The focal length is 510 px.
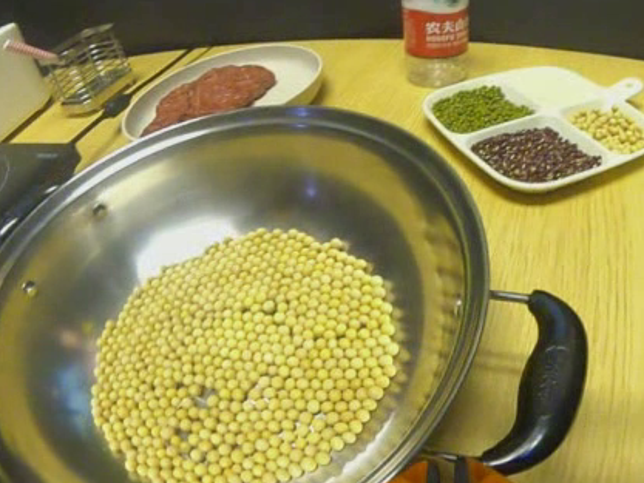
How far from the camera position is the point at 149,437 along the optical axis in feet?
0.702

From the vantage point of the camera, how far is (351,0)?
538mm

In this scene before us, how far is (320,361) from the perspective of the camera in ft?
0.748

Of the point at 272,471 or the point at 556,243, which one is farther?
the point at 556,243

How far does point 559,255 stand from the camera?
0.847 feet

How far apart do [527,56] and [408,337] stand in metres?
0.408

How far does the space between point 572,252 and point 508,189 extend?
0.075 meters

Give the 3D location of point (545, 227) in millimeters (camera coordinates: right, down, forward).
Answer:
(134, -11, 277)

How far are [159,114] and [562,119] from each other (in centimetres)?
37.7

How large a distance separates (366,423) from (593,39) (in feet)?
1.646

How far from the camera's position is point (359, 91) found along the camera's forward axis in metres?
0.466

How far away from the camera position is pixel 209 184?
0.306 m

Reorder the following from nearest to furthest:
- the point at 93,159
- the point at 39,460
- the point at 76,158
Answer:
the point at 39,460
the point at 76,158
the point at 93,159

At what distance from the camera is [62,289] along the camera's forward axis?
274 millimetres

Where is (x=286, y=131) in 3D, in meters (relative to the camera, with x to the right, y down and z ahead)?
(-0.023, -0.073, 0.287)

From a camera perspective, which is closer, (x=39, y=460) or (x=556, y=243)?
(x=39, y=460)

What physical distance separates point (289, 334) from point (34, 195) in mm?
269

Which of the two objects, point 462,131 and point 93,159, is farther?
point 93,159

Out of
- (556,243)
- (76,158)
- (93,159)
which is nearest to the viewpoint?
(556,243)

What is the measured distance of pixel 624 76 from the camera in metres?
0.398

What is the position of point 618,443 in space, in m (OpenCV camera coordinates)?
(0.124, 0.101, 0.169)

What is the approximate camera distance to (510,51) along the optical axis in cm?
47.8

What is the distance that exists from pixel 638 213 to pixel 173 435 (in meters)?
0.304
